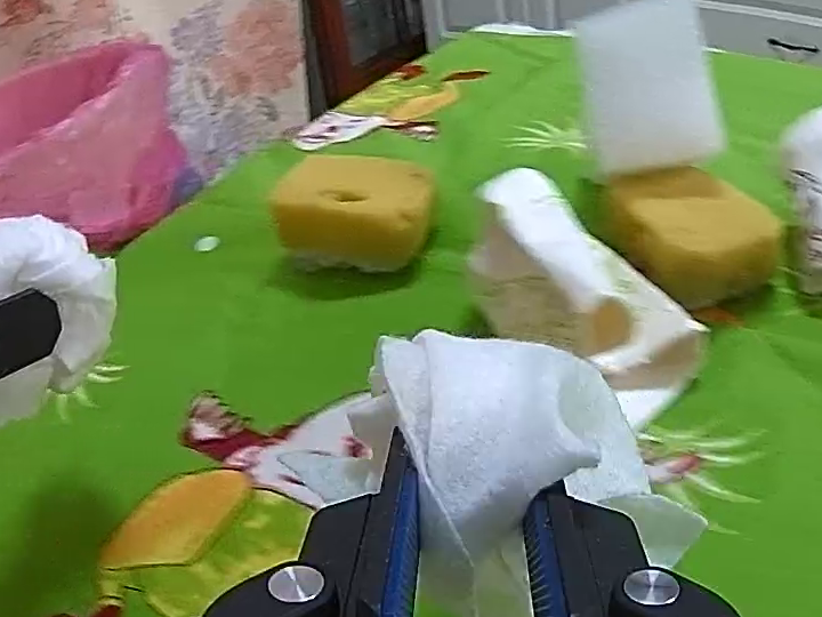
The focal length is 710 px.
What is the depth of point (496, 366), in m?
0.122
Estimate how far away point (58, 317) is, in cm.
16.4
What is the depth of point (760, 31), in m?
1.546
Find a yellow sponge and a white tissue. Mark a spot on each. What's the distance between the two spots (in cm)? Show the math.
Yellow sponge: at (338, 208), depth ~ 28.2 cm
White tissue: at (15, 254), depth ~ 15.8 cm
Offset in the image plane ~ 7.0 cm
Depth offset = 28.2 - 15.8 = 12.4 cm
Total distance = sqrt(offset in the image plane**2 + depth offset**2) = sqrt(7.0**2 + 12.4**2) = 14.2 cm
